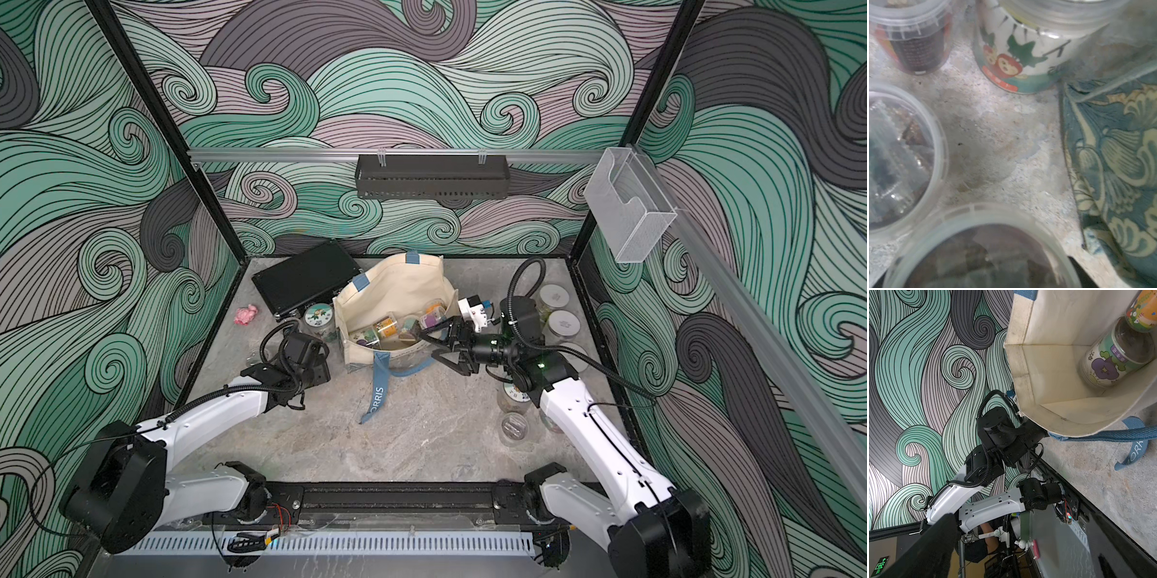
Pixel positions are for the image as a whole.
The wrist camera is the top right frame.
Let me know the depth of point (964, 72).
~163 mm
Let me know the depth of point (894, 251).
~130 mm
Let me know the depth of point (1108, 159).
~133 mm
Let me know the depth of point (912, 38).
~102 mm
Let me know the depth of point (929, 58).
~136 mm
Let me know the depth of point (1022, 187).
~159 mm
